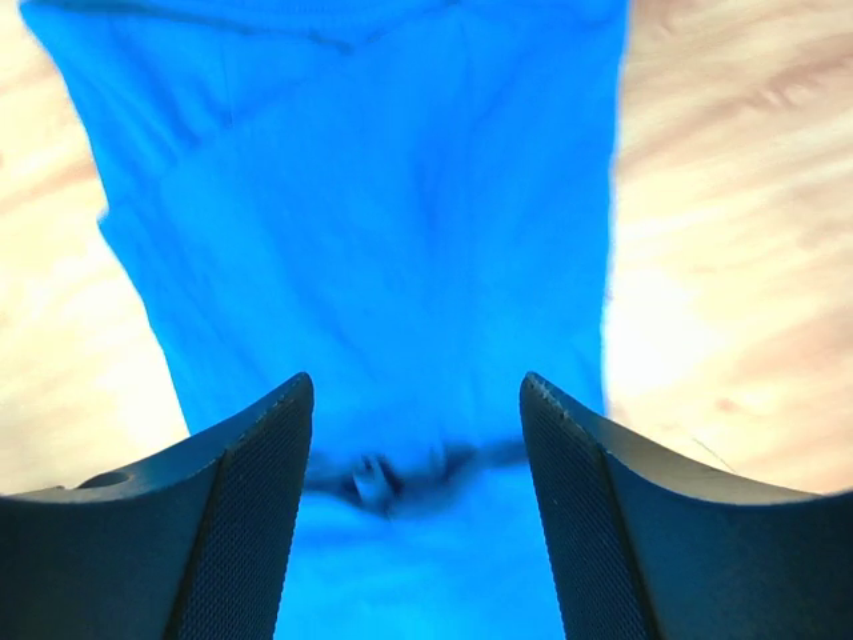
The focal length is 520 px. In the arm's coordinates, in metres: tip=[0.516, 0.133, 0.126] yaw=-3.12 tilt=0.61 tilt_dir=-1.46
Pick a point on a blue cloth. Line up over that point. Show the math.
Blue cloth: at (356, 187)
Where the gripper would land: (432, 306)
Offset right in the image ~ -0.034 m
Offset up in the image ~ 0.055 m
Image right, in the arm's axes = (cos(yaw), sin(yaw)) = (cos(-3.12), sin(-3.12)) = (-1.000, -0.022)
Image up, in the arm's axes = (-sin(yaw), cos(yaw)) = (0.022, -1.000)
Move = offset right * image right + offset up * image up = -0.034 * (-1.000, -0.022) + 0.055 * (0.022, -1.000) = (0.035, -0.054) m
Target = tip + move = (0.516, 0.133) + (0.035, -0.054) = (0.551, 0.079) m
Distance to move = sqrt(0.035**2 + (-0.054)**2) = 0.064 m
Lined up before moving (within 0.02 m)? 0.064 >= 0.02, so no
